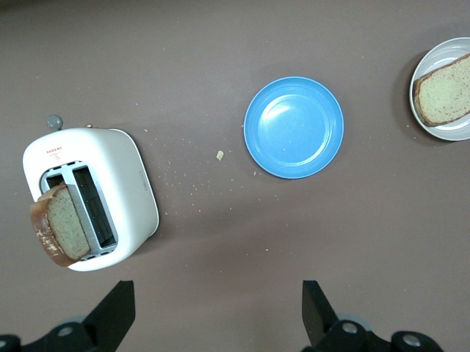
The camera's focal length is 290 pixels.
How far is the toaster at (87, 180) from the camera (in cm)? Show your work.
Physical size ≈ 21.4 cm
Edges: (69, 128), (117, 261)
Size in pixels = √((117 - 69)² + (261 - 128)²) = 141 px
Distance = focal length · physical size / size in pixels = 290 · 21.4 / 141 = 44.0 cm
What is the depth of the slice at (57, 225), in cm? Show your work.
Physical size ≈ 10.3 cm
Edges: (45, 192), (72, 263)
Size in pixels = √((72 - 45)² + (263 - 192)²) = 76 px
Distance = focal length · physical size / size in pixels = 290 · 10.3 / 76 = 39.3 cm
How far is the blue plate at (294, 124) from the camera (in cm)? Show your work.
Physical size ≈ 19.9 cm
Edges: (293, 77), (293, 178)
Size in pixels = 178 - 77 = 101 px
Distance = focal length · physical size / size in pixels = 290 · 19.9 / 101 = 57.1 cm
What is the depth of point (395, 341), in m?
0.097
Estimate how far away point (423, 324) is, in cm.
64.2
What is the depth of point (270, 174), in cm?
59.3
